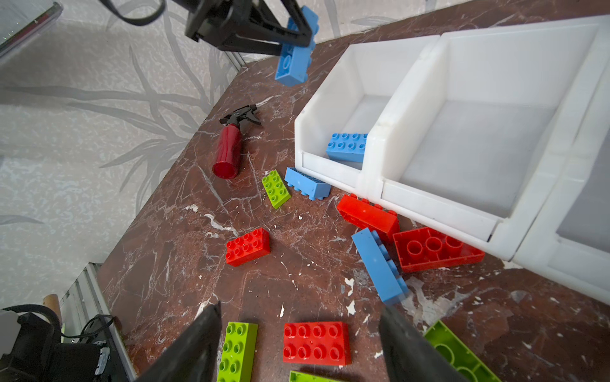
direction to move the green lego at (240, 340) to reach the blue lego at (390, 285), left or right: right
Shifting the blue lego at (390, 285) onto where the red lego at (316, 343) is means going, along the camera's axes, 6 cm left, 6 cm down and 2 cm forward.
The blue brick at (312, 187) is the target; the vertical direction the red lego at (316, 343) needs to travel in the image is up.
The answer for where the green lego at (240, 340) is vertically in the image relative to the blue brick at (312, 187) is down.
depth from camera, the blue lego at (390, 285) vs the blue brick at (312, 187): closer
